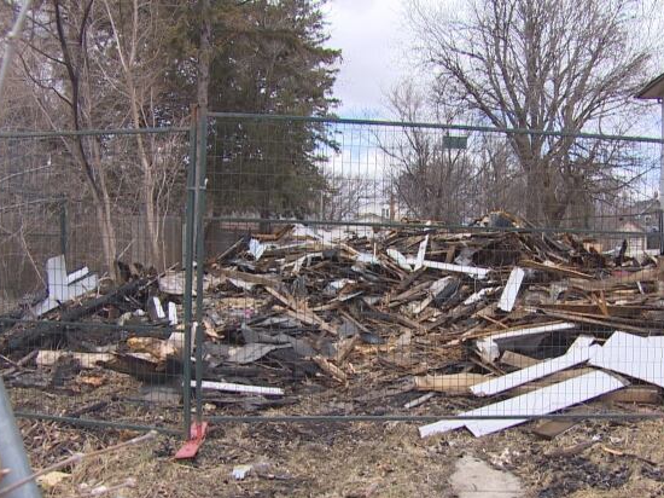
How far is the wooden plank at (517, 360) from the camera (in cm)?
555.9
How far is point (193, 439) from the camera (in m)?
4.20
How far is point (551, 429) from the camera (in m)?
4.66
